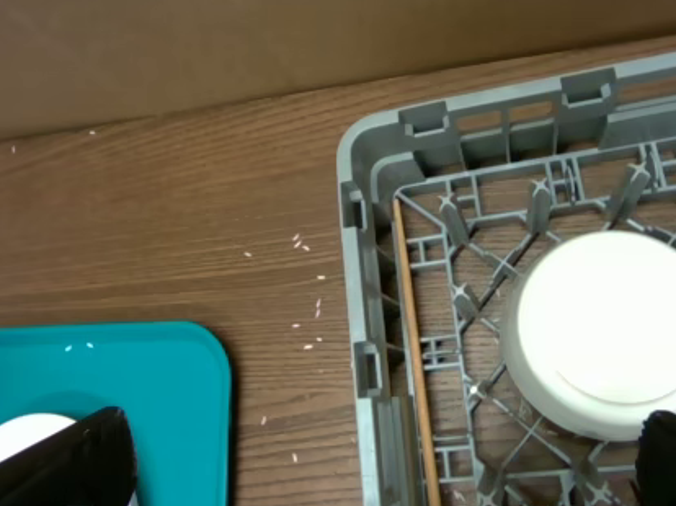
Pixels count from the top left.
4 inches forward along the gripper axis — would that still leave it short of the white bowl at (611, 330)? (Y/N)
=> Y
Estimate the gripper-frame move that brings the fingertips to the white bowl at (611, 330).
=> right 11.3 centimeters, down 7.8 centimeters and forward 15.1 centimeters
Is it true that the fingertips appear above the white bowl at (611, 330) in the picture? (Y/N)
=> N
